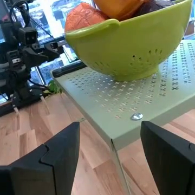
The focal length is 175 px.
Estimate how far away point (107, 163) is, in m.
0.310
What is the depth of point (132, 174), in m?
0.276
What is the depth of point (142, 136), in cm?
10.5
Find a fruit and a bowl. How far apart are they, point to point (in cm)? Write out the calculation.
Fruit: at (109, 8), depth ≈ 17.2 cm
Bowl: at (137, 40), depth ≈ 15.6 cm
Offset across the image ≈ 4.4 cm
Depth offset = 17.2 - 15.6 = 1.6 cm
Straight-line distance = sqrt(offset across the image^2 + depth offset^2) = sqrt(4.4^2 + 1.6^2) = 4.7 cm
